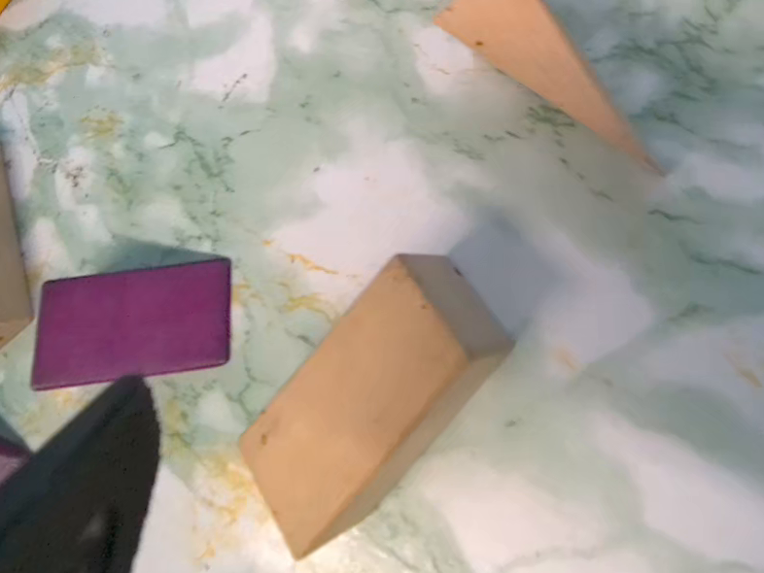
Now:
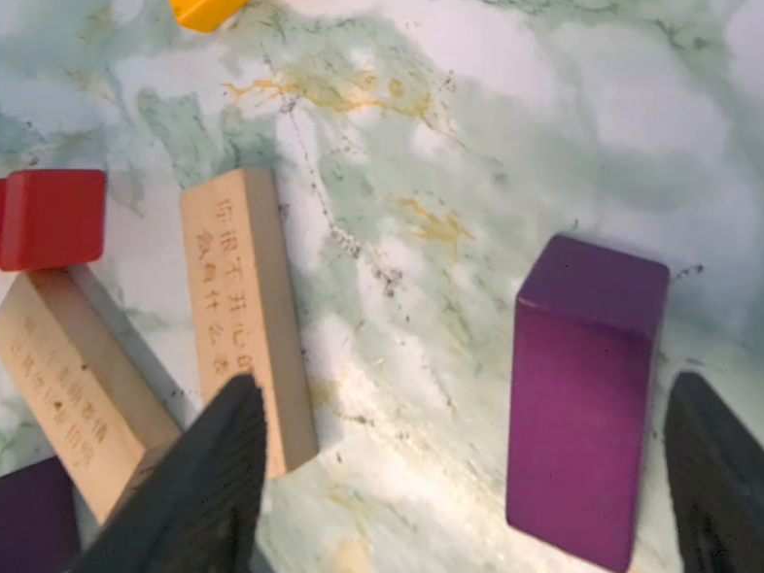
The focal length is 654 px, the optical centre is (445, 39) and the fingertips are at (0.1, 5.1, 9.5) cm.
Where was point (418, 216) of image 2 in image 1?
[90, 125]
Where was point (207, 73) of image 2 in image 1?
out of view
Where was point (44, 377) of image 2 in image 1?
out of view
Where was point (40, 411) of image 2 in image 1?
out of view
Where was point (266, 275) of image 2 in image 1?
out of view
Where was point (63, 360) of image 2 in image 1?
out of view
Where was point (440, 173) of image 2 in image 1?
[103, 91]
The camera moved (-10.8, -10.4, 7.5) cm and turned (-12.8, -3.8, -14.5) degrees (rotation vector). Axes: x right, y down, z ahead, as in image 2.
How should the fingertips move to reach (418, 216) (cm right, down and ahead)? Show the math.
In image 1: (90, 125)
Lens distortion: small
With the camera's turn undone = (90, 125) rotated by (12.8, 3.8, 14.5) degrees = (149, -105)
Parallax in y = -105 − 216 = -321 px
Pixels from centre = -105 − 39 = -144 px
Depth = (focal length × move down − pixels from centre × move ahead) ÷ parallax = (654 × (-10.4) − (-144) × 7.5) ÷ (-321) = (-6801.6 − (-1080)) ÷ (-321) = -5721.6 ÷ (-321) = 17.8 cm
Right of the camera ≈ -0.7 cm
Down from the camera ≈ 4.5 cm
Offset = (right, down, depth) − fingertips = (-0.7, 4.5, 17.8) − (0.1, 5.1, 9.5) = (-0.8, -0.6, 8.3) cm
Between the fingers? no
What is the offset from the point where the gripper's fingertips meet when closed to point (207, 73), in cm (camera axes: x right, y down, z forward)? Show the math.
In image 1: out of view, so can't triangulate
Depth ≈ 21.5 cm
Right of the camera = (x − centre x) × depth ÷ focal length = (207 − 445) × 21.5 ÷ 654 = -7.8 cm
Down from the camera = (y − centre y) × depth ÷ focal length = (73 − 39) × 21.5 ÷ 654 = 1.1 cm
Offset = (right, down, depth) − fingertips = (-7.8, 1.1, 21.5) − (0.1, 5.1, 9.5) = (-7.9, -4.0, 12.0) cm
Between the fingers? no
